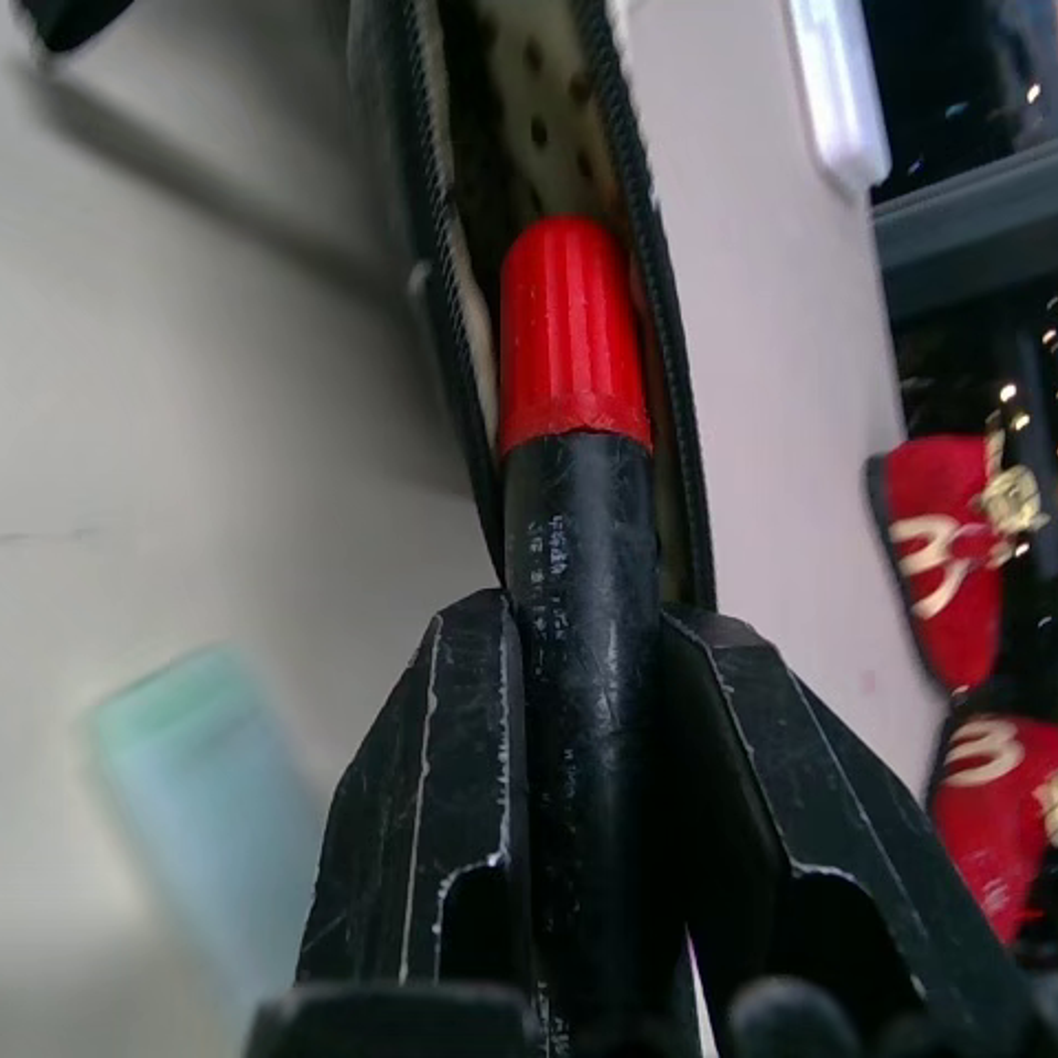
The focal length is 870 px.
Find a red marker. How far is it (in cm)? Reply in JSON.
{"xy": [574, 331], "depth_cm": 10.5}
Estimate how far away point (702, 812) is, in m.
0.073
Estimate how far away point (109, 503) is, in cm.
13.2
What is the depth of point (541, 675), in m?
0.085
